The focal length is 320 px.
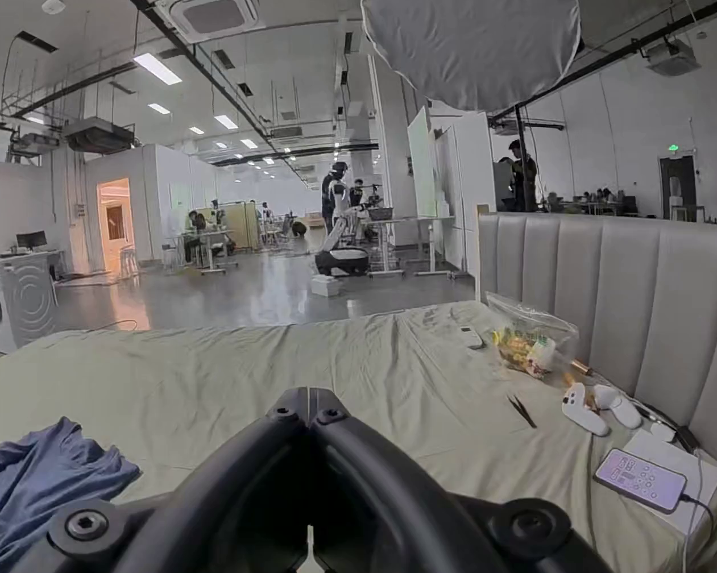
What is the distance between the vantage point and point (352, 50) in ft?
19.792

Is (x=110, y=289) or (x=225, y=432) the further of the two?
(x=110, y=289)

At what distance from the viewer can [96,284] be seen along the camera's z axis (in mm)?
4807

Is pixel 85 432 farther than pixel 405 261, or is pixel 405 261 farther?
pixel 405 261

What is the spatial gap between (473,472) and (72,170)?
8.891 metres

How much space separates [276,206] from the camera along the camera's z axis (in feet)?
23.768

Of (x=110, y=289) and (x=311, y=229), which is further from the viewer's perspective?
(x=311, y=229)

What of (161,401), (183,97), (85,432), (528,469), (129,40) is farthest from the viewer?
(183,97)

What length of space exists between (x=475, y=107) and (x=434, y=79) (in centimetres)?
20.8

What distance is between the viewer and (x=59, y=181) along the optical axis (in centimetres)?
498.4

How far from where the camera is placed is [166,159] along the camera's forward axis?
6260 millimetres

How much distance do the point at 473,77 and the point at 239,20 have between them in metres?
3.207

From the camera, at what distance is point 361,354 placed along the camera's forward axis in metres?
0.917

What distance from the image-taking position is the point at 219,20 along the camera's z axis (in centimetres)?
252.5

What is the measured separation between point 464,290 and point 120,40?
7.498m

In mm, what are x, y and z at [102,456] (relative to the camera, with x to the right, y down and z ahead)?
(-466, 345, 429)

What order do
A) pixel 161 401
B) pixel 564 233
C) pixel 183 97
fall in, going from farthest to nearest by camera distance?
pixel 183 97 > pixel 564 233 > pixel 161 401

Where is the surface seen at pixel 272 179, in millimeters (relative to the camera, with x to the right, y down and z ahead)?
(-2022, -2558, 7214)

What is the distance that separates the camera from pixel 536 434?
1.666ft

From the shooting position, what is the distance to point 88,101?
4811 millimetres

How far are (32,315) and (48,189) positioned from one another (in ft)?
19.708

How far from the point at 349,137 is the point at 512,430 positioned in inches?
305.70

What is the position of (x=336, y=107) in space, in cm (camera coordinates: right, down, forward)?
(-43.5, -444.0, 721.5)
